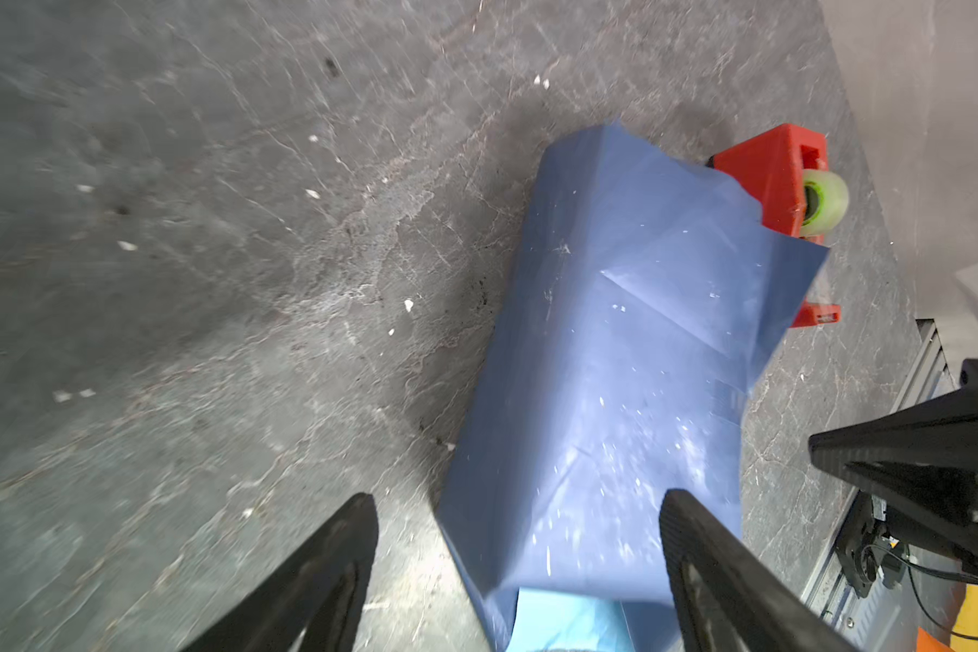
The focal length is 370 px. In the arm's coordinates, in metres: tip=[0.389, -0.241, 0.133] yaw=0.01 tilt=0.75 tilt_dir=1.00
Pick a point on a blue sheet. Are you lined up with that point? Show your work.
Blue sheet: pixel (657, 293)
Spot straight below the gripper: (423, 439)
Gap right in the picture ≈ 0.095 m
Gap up in the picture ≈ 0.070 m
Picture right, in the arm's axes = (cos(yaw), sin(yaw)) = (cos(0.01), sin(0.01)) = (1.000, 0.010)
Picture up, in the arm's axes = (-sin(yaw), cos(yaw)) = (-0.010, 1.000)
Move = gap right * picture right + gap up * picture up = 0.095 * (1.000, 0.010) + 0.070 * (-0.010, 1.000) = (0.094, 0.071) m
Goal = tip + move = (0.389, -0.241) + (0.094, 0.071) = (0.483, -0.170) m
Distance to move = sqrt(0.094^2 + 0.071^2) = 0.118 m
Lined up (within 0.02 m)? 0.118 >= 0.02, so no
